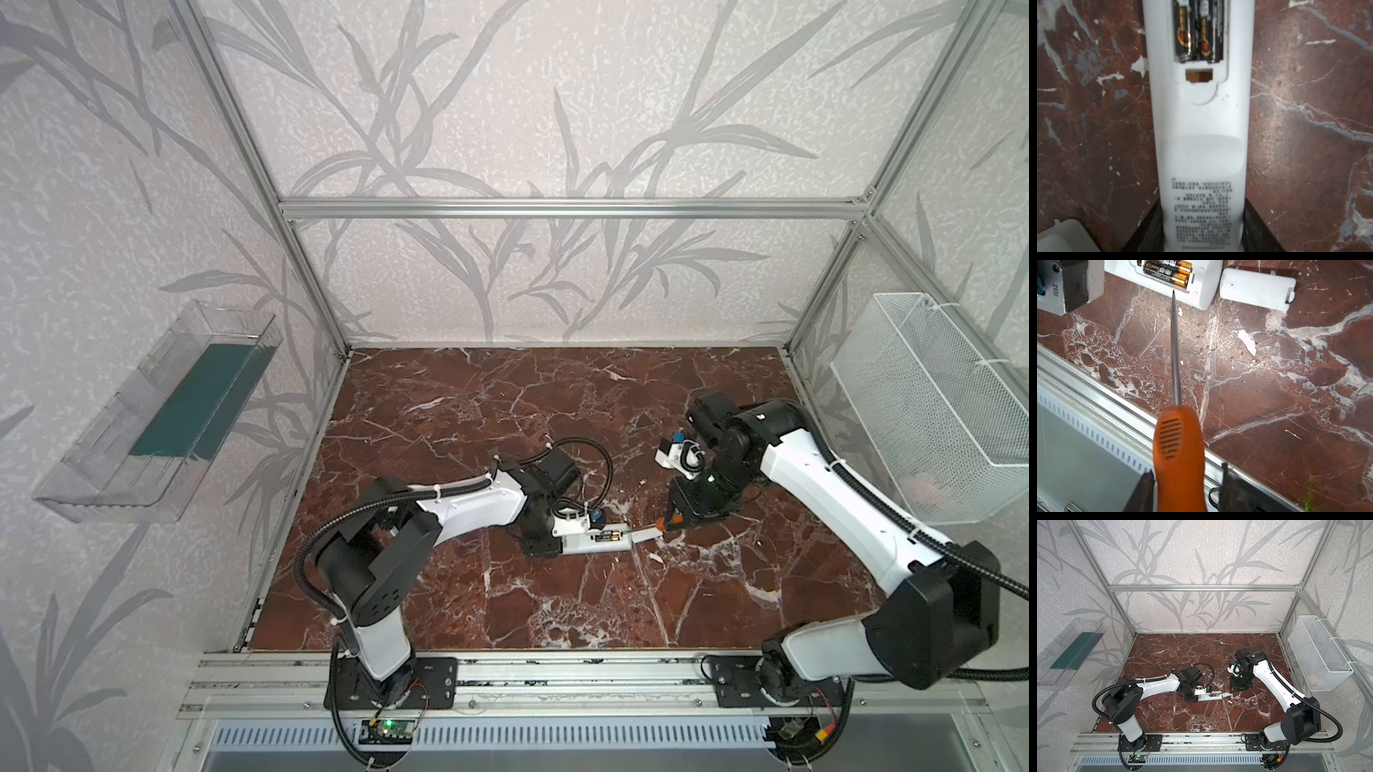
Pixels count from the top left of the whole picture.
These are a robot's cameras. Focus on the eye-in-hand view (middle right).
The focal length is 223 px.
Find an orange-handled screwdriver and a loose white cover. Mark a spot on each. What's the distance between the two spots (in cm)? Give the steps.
Orange-handled screwdriver: at (1179, 448), depth ≈ 8.7 cm
Loose white cover: at (1257, 289), depth ≈ 18.7 cm
Offset across the image ≈ 10.7 cm
Depth offset = 18.7 - 8.7 = 10.0 cm
Distance = √(offset across the image² + depth offset²) = √(10.7² + 10.0²) = 14.6 cm
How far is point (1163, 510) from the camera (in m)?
0.074
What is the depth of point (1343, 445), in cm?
21.6
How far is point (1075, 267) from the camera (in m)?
0.128
